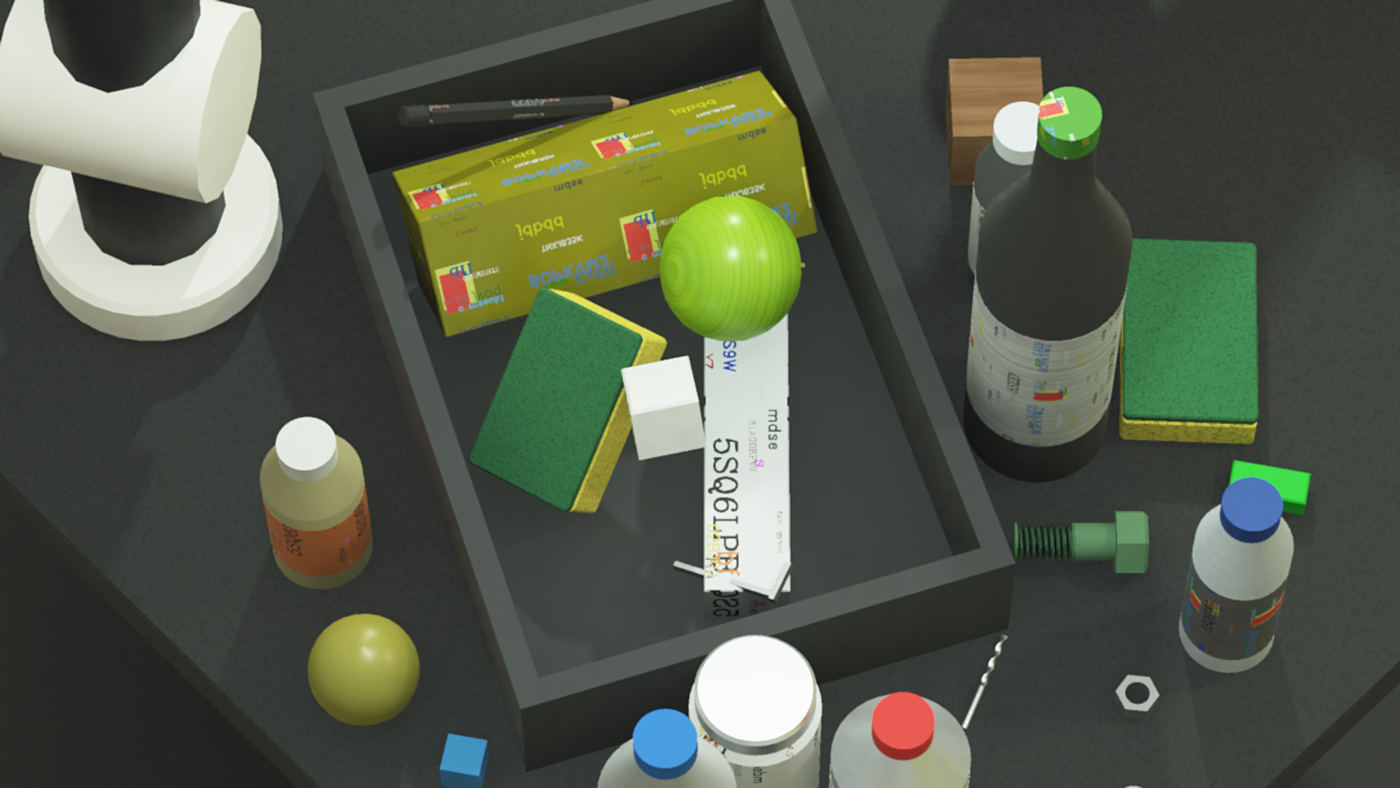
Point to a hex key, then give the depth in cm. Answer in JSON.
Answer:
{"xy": [744, 586], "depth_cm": 240.3}

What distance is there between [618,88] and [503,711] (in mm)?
370

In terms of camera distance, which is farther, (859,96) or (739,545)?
(859,96)

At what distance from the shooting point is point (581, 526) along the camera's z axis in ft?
8.077

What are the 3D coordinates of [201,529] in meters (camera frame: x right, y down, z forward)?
(-0.261, 0.071, 2.466)

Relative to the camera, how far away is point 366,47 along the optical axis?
2611 mm

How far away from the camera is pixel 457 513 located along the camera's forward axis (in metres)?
2.385

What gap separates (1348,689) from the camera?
2.416 m

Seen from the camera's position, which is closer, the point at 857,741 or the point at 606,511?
the point at 857,741

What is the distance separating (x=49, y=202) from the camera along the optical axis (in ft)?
8.276

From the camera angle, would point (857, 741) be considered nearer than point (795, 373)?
Yes

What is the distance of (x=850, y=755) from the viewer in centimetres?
228.3

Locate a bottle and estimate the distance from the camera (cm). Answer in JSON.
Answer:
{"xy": [900, 746], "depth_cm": 225.1}

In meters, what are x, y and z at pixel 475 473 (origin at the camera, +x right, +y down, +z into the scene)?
(-0.118, 0.042, 2.477)

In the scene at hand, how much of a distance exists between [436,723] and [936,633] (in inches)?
10.23

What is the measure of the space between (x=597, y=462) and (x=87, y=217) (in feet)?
1.002

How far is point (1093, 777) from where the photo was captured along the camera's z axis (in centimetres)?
239.4

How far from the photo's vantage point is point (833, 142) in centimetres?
249.0

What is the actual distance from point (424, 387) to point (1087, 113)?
39.8cm
